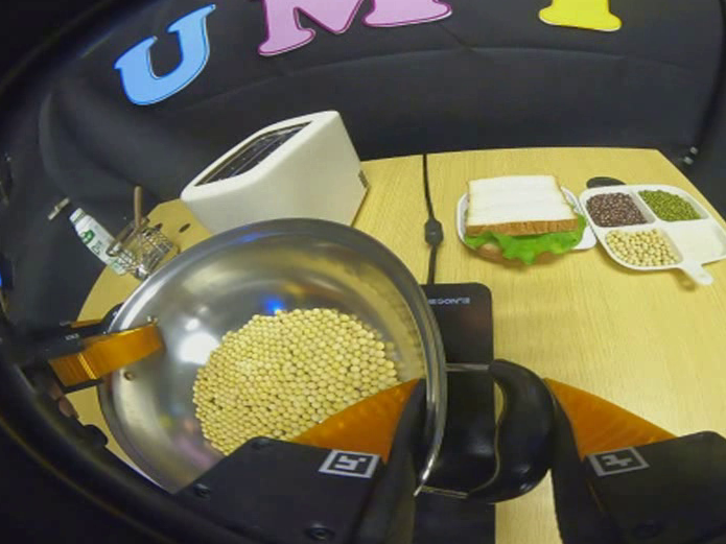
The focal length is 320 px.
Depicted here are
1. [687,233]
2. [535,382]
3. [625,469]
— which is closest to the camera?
[625,469]

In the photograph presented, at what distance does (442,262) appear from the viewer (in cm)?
28.1

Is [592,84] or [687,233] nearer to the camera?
[687,233]

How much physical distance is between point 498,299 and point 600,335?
8.8 centimetres

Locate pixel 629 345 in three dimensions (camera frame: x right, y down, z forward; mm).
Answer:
(187, 63, 162)

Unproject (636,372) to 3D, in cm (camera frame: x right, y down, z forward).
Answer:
(18.2, 8.4, 14.7)

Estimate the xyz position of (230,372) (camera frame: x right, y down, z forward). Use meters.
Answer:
(-0.116, 0.085, 0.221)

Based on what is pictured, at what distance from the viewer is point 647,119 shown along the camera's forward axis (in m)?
0.364

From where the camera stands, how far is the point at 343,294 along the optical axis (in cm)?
21.9

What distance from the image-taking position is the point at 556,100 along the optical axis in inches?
16.58

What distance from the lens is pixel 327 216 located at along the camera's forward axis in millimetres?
325

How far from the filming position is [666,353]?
0.465 feet

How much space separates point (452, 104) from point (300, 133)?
365mm

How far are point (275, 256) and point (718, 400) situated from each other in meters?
0.363

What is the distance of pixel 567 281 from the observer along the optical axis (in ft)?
0.721

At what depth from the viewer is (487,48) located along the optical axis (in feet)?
1.248

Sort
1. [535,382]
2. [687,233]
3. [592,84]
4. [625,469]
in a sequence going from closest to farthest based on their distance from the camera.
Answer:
[625,469] → [535,382] → [687,233] → [592,84]

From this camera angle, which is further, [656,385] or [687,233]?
[687,233]

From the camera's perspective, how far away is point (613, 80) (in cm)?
33.4

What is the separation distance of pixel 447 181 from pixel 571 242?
0.627 ft

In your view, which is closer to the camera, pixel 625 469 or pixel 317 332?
pixel 625 469

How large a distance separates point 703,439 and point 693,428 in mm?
157

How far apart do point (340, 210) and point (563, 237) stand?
9.17 inches
